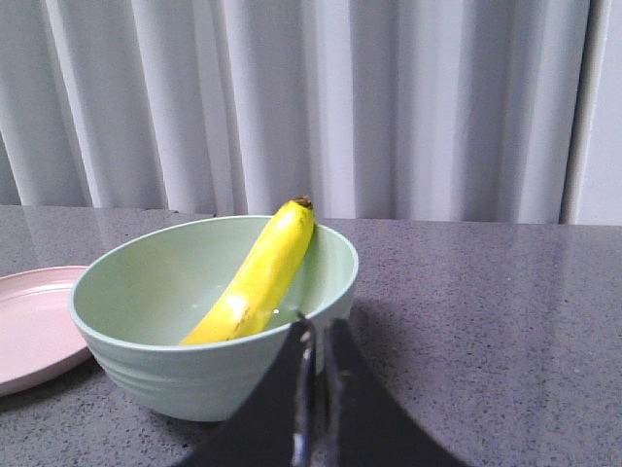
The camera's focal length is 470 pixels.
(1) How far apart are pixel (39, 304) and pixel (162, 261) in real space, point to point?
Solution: approx. 6.8 inches
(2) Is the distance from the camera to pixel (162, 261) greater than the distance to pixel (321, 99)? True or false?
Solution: false
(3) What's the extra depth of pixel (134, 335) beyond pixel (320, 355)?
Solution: approx. 10.2 inches
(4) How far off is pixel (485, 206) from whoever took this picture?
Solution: approx. 26.3 inches
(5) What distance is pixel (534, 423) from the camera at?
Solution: approx. 12.3 inches
